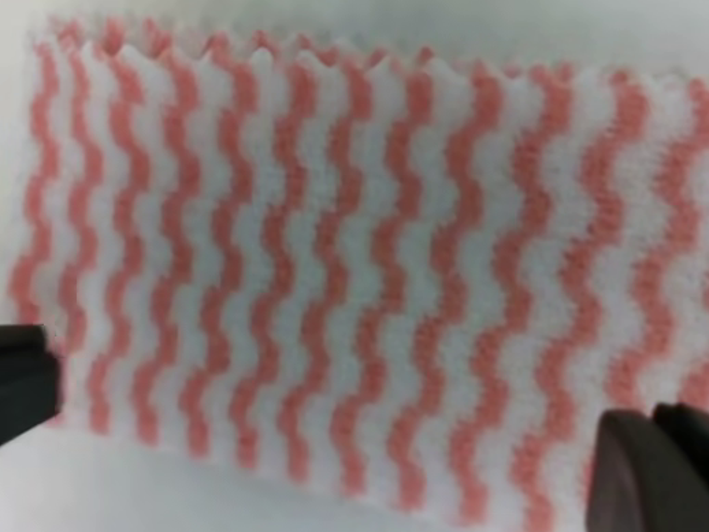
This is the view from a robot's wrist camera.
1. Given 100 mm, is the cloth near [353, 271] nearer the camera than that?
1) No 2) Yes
1
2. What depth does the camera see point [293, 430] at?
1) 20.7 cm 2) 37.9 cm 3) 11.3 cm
1
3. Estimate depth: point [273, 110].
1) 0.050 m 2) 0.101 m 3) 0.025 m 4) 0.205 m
4
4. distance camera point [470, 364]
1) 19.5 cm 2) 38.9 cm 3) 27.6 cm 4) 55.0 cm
1
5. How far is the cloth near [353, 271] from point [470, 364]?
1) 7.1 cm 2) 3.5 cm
2
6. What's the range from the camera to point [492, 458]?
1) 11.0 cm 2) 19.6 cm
2
